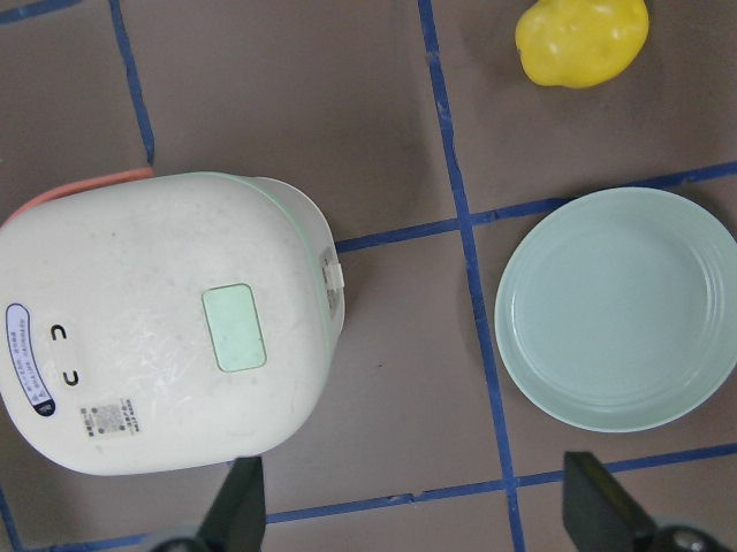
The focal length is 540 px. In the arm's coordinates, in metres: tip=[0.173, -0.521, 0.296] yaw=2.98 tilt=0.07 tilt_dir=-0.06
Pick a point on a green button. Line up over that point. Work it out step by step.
Green button: pixel (232, 315)
Spot straight below the gripper: (410, 301)
Gap right in the picture: about -0.091 m
Gap up in the picture: about 0.026 m, ignoring height (the point only appears below the landing spot because of the viewpoint)
Picture right, in the arm's axes = (cos(yaw), sin(yaw)) = (cos(2.98), sin(2.98)) = (-0.987, 0.161)
Picture up, in the arm's axes = (-sin(yaw), cos(yaw)) = (-0.161, -0.987)
Move = gap right * picture right + gap up * picture up = -0.091 * (-0.987, 0.161) + 0.026 * (-0.161, -0.987) = (0.086, -0.040) m
Target = tip + move = (0.173, -0.521) + (0.086, -0.040) = (0.259, -0.561) m
Distance to move = sqrt(0.086^2 + (-0.040)^2) = 0.095 m
Already lined up (within 0.02 m)? 0.095 >= 0.02, so no
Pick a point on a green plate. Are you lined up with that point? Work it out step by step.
Green plate: pixel (615, 315)
Spot straight below the gripper: (410, 301)
Gap right in the picture: about 0.169 m
Gap up in the picture: about -0.014 m
Picture right, in the arm's axes = (cos(yaw), sin(yaw)) = (cos(2.98), sin(2.98)) = (-0.987, 0.161)
Picture up, in the arm's axes = (-sin(yaw), cos(yaw)) = (-0.161, -0.987)
Move = gap right * picture right + gap up * picture up = 0.169 * (-0.987, 0.161) + (-0.014) * (-0.161, -0.987) = (-0.165, 0.041) m
Target = tip + move = (0.173, -0.521) + (-0.165, 0.041) = (0.008, -0.480) m
Distance to move = sqrt((-0.165)^2 + 0.041^2) = 0.170 m
Lined up (within 0.02 m)? 0.170 >= 0.02, so no
